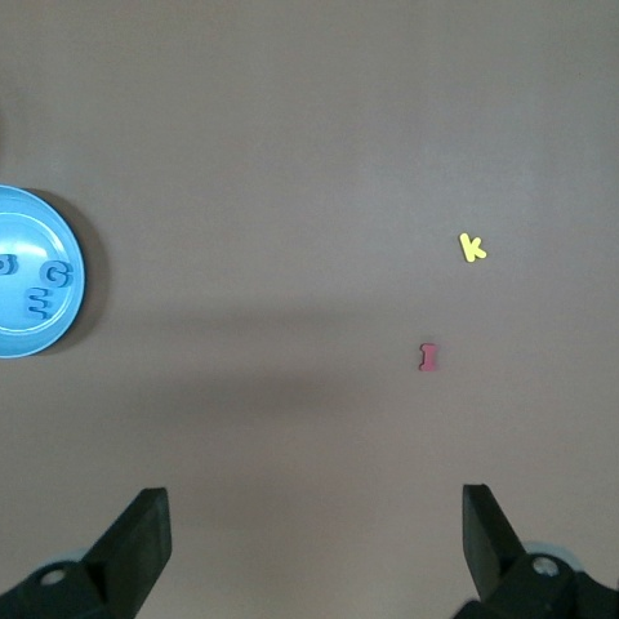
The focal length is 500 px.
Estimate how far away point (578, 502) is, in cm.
59.6
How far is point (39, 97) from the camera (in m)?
0.563
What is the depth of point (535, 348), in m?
0.577
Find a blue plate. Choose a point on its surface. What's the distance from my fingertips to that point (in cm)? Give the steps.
Where the fingertips would meet: at (316, 493), depth ≈ 16.4 cm
Blue plate: at (9, 280), depth ≈ 58.3 cm
Ahead = object depth − fingertip depth = 58.3 − 16.4 = 41.9 cm
Right of the fingertips ≈ -39.0 cm
Down from the fingertips ≈ -9.7 cm
Total distance = √(ahead² + right² + down²) = √(41.9² + (-39.0)² + (-9.7)²) = 58.1 cm
